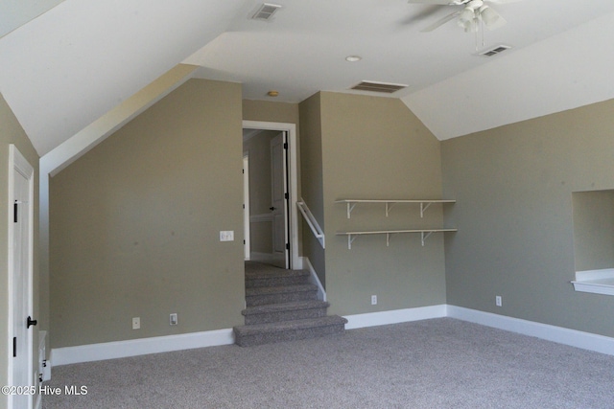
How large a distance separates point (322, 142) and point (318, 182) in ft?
1.69

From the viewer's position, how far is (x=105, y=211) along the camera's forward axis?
4758 mm

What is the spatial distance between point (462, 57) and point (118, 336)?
4.51 meters

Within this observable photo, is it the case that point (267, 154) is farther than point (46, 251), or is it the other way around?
point (267, 154)

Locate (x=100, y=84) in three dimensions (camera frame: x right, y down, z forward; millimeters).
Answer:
(-1204, -698, 2725)

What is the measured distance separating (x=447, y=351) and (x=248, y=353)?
2.00 m

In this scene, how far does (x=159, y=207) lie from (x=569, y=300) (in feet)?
14.5

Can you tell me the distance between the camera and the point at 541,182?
5.18m

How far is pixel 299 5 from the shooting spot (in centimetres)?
354

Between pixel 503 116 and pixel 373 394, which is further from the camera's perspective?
pixel 503 116

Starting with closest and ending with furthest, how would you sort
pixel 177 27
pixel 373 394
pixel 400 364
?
pixel 177 27, pixel 373 394, pixel 400 364

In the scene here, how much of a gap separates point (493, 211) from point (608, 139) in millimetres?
1557

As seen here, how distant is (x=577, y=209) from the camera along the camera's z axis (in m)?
4.89

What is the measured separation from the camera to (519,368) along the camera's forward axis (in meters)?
4.11

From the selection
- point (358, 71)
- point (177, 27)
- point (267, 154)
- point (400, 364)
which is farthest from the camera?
point (267, 154)

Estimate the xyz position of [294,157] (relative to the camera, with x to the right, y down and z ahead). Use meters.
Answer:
(-0.18, -0.64, 6.41)

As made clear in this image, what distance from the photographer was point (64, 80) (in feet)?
7.14

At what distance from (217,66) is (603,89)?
3769 mm

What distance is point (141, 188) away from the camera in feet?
16.1

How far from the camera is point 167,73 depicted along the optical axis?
15.0 feet

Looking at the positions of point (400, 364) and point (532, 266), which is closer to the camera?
point (400, 364)

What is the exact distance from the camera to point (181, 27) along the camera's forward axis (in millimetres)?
2975

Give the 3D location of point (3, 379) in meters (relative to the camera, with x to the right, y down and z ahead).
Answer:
(-1.18, 0.68, 1.81)
